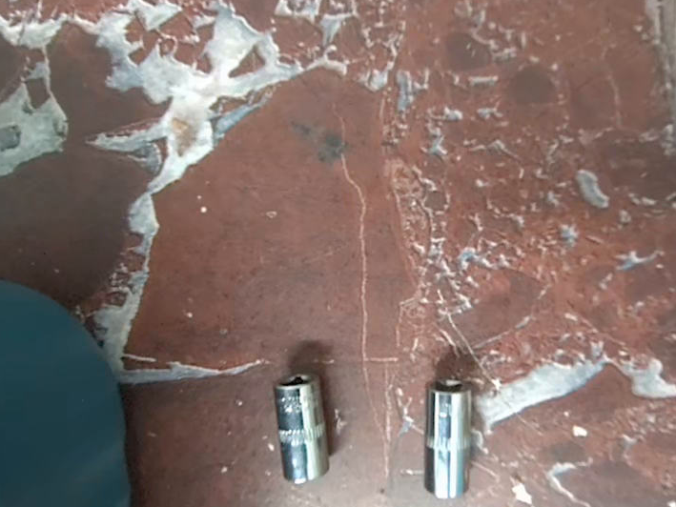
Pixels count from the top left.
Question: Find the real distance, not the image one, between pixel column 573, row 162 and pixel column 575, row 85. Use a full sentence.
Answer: The real-world distance between pixel column 573, row 162 and pixel column 575, row 85 is approximately 1.7 cm.

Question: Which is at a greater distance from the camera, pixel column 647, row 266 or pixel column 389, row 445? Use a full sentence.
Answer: Comparing pixel column 389, row 445 and pixel column 647, row 266, the more distant object is pixel column 389, row 445.

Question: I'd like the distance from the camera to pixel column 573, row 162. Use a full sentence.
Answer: Pixel column 573, row 162 lies at roughly 15.4 cm from the camera.

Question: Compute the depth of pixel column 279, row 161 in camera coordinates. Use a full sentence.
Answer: The estimated depth of pixel column 279, row 161 from the camera is 17.8 cm.

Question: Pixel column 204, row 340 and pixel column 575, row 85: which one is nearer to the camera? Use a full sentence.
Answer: For pixel column 204, row 340 versus pixel column 575, row 85, closer to the camera is pixel column 575, row 85.

